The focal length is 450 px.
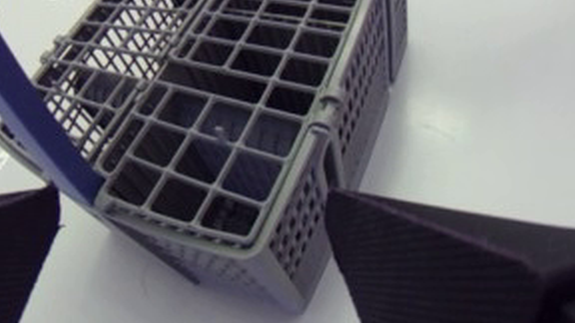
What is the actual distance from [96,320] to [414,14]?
1.029 feet

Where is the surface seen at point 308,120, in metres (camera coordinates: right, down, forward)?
(0.007, -0.014, 0.155)

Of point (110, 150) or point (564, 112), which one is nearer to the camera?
point (110, 150)

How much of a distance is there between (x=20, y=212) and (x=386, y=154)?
23.4 centimetres

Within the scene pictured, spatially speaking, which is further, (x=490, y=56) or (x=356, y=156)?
(x=490, y=56)

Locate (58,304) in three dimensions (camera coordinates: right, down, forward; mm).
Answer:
(-145, 101, 265)

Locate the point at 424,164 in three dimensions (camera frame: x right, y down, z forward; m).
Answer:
(0.084, 0.004, 0.271)

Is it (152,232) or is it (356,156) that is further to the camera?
(356,156)

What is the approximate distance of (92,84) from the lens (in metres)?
0.19

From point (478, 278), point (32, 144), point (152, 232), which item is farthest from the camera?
point (152, 232)

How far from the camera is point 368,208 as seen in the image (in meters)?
0.09

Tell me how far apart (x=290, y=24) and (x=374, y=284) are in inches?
4.99

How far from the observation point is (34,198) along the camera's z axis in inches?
3.21

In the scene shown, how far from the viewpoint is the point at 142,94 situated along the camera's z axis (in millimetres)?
176

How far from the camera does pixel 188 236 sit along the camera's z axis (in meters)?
0.14

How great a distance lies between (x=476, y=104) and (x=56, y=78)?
255 millimetres

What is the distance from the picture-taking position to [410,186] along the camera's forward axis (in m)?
0.27

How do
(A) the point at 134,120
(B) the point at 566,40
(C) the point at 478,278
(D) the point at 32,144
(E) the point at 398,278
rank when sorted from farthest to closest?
(B) the point at 566,40 → (A) the point at 134,120 → (D) the point at 32,144 → (E) the point at 398,278 → (C) the point at 478,278

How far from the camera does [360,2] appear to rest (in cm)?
17.9

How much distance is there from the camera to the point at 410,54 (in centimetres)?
31.4

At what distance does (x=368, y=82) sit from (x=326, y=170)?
5.4 cm

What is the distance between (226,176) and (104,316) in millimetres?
168

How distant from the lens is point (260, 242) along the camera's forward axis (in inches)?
5.39
